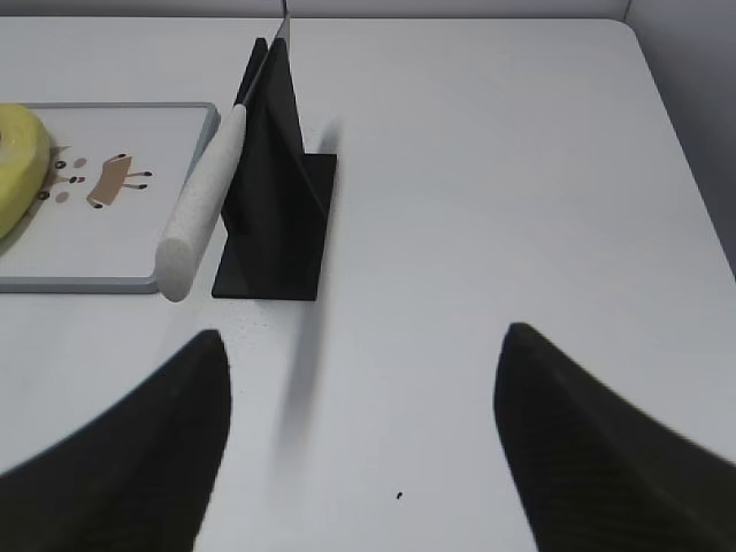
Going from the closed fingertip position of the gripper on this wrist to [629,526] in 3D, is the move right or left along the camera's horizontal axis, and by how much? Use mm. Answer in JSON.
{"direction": "right", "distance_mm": 31}

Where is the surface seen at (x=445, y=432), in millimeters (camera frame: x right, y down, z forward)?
(47, 110, 350)

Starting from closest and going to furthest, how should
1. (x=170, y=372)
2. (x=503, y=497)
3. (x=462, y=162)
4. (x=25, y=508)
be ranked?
(x=25, y=508), (x=170, y=372), (x=503, y=497), (x=462, y=162)

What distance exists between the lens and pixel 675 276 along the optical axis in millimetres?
416

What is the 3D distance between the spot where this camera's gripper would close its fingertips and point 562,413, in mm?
46

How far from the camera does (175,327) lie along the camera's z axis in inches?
15.91

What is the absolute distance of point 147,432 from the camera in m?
0.080

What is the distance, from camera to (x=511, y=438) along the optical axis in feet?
0.367

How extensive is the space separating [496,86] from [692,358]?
313 millimetres

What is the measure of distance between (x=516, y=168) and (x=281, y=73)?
0.705ft

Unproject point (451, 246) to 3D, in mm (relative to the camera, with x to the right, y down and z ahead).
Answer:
(63, -6, 440)

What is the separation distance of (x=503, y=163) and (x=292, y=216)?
0.192 meters

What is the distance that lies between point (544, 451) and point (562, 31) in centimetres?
61.9

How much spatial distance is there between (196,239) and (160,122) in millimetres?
319

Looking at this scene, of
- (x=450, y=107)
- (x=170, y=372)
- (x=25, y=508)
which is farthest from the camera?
(x=450, y=107)

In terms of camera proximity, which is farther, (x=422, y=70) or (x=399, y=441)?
(x=422, y=70)

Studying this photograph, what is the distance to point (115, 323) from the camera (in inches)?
16.07

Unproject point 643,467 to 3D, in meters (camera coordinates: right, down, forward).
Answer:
(0.034, 0.026, 0.070)

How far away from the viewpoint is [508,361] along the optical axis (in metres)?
0.111

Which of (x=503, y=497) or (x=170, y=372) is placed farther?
(x=503, y=497)

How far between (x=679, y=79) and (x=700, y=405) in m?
0.404

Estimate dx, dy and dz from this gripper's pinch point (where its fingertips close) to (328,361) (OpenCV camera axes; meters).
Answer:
(-0.027, 0.047, 0.262)

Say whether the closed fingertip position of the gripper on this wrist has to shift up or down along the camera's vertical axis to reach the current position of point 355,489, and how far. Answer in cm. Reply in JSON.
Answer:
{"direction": "down", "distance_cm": 11.2}

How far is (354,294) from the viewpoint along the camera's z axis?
1.363ft

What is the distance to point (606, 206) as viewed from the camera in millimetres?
460

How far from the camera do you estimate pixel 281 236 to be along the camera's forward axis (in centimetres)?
41.8

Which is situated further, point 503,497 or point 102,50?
point 102,50
